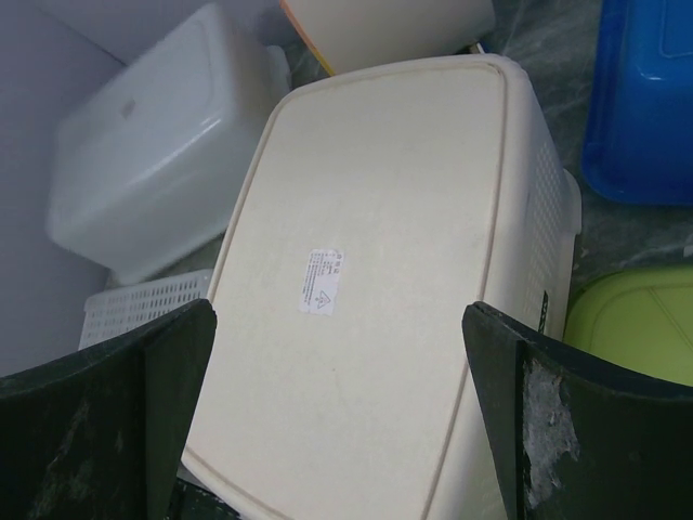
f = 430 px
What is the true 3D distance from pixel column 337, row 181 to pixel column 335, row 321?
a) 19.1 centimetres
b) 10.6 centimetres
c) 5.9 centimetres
b
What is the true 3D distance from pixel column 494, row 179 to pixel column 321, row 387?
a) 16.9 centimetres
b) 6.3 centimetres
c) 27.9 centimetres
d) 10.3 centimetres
a
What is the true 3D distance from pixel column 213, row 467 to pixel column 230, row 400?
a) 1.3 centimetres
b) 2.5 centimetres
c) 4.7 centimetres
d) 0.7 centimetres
c
